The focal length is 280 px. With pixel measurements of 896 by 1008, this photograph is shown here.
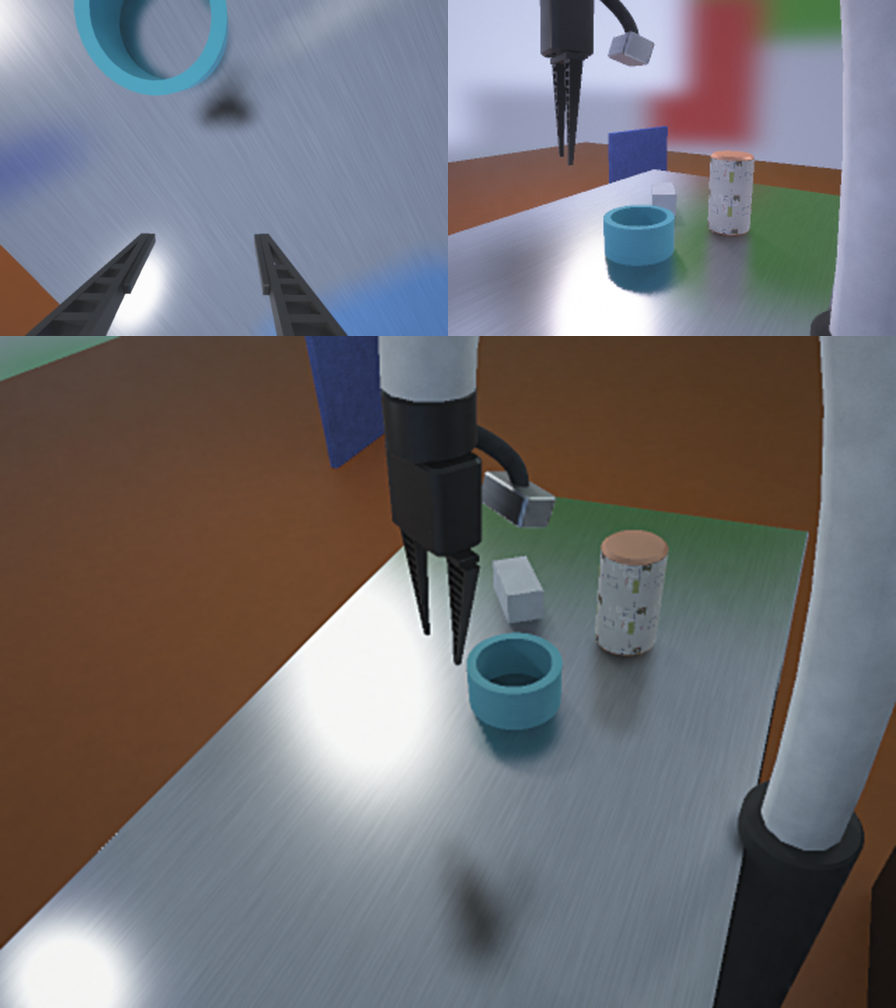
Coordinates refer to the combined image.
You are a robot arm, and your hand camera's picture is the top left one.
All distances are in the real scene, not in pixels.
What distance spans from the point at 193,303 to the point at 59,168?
0.195 meters

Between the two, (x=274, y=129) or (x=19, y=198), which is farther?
(x=19, y=198)

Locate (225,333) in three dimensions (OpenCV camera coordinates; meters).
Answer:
(0.002, 0.189, 0.315)

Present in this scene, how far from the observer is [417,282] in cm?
28.5

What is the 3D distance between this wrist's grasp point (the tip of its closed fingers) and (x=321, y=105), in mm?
168

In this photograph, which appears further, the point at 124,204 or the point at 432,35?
the point at 124,204

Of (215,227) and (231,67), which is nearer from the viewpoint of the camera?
(231,67)

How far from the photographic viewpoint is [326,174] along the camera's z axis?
0.251 metres

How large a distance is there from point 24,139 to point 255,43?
0.219 meters

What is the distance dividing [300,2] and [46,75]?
212 mm

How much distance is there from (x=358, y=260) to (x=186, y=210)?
181mm

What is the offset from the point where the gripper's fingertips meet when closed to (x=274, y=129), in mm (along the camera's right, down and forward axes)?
(52, -63, 123)

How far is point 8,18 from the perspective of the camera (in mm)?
218

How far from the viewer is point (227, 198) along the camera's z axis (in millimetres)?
262

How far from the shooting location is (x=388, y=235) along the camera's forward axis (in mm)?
269

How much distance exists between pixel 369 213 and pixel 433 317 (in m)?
0.151

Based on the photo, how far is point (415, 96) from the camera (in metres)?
0.228

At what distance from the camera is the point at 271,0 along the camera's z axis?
209mm

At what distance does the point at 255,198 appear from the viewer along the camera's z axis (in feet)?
0.856

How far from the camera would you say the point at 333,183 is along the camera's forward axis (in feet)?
0.832

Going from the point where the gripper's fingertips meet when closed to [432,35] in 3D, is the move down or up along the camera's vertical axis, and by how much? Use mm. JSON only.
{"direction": "up", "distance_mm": 131}

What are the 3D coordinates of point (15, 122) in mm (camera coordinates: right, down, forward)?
(-185, -40, 245)

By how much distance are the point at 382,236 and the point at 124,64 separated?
0.906 feet

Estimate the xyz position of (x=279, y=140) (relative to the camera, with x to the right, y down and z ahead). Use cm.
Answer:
(4.9, -2.4, 24.3)

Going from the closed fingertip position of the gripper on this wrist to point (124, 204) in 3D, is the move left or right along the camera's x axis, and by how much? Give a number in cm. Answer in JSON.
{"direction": "left", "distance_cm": 8.8}
